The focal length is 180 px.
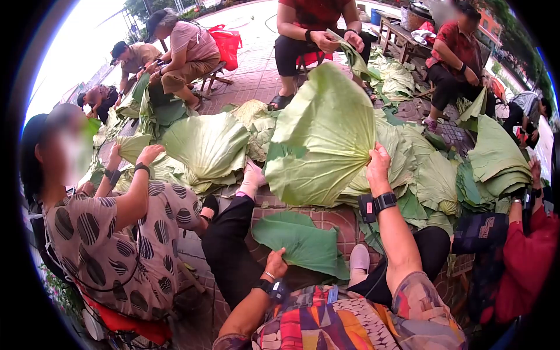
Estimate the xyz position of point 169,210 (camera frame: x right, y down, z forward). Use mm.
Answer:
(-383, 112, 449)

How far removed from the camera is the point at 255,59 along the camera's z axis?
1.526m

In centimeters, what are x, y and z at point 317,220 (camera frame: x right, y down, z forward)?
(10.7, 19.8, 74.8)

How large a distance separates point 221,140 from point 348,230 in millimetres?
721

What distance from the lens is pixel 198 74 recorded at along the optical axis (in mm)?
986

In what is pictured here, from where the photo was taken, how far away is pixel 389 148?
0.703m

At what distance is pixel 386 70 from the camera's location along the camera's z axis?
4.016 feet

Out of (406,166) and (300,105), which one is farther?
(406,166)

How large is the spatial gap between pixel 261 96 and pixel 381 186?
43.00 inches

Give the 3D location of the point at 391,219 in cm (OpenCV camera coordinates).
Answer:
(22.4, 10.4, 35.3)

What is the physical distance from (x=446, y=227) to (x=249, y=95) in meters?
1.490

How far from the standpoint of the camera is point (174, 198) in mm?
474

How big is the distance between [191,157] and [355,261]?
0.923 meters

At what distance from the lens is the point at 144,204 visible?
1.239 feet

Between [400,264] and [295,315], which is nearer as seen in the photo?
[295,315]

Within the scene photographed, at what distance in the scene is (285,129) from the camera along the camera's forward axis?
0.541 m

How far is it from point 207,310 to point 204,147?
2.659 feet

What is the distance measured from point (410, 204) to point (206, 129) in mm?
1064

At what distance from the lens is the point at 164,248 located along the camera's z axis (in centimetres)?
40.2

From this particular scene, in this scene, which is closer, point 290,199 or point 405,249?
point 405,249

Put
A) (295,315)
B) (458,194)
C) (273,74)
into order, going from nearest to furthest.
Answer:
(295,315) → (458,194) → (273,74)

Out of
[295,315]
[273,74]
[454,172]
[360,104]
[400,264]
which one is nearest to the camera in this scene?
[295,315]

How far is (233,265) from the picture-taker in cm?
44.0
